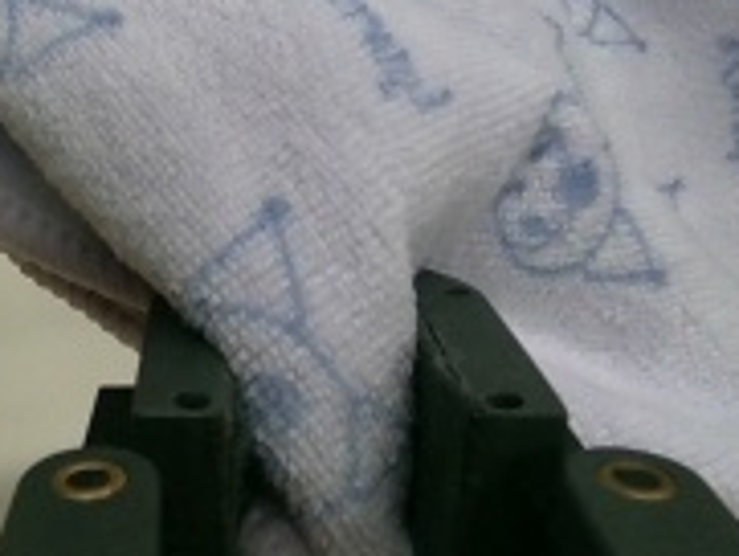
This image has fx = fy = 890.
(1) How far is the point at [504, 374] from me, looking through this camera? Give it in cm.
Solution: approximately 8.4cm
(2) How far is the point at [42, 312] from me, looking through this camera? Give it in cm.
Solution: approximately 28.6cm
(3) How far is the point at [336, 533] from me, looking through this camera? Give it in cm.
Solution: approximately 8.9cm
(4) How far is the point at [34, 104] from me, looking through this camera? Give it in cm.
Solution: approximately 8.0cm
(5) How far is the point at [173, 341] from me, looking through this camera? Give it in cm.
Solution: approximately 8.6cm
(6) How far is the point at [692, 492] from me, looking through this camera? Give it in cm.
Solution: approximately 7.4cm
